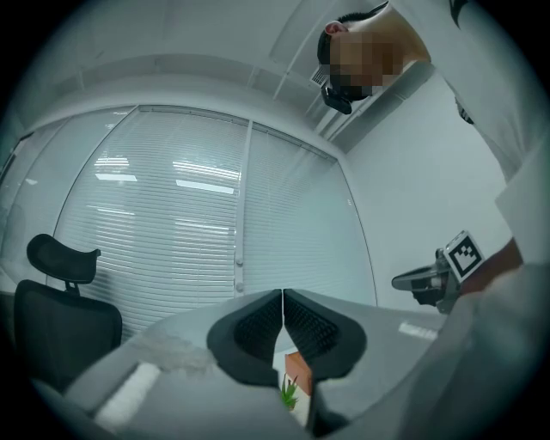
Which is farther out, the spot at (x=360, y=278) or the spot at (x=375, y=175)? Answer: The spot at (x=375, y=175) is more distant.
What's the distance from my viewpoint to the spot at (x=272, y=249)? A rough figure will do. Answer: It's 25 inches away.
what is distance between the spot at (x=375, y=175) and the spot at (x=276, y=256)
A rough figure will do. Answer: I'd say 48 inches.
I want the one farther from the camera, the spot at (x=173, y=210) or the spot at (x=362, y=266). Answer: My answer is the spot at (x=362, y=266).
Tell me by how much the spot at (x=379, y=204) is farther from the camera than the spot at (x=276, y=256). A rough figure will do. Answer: Around 14 inches deeper.
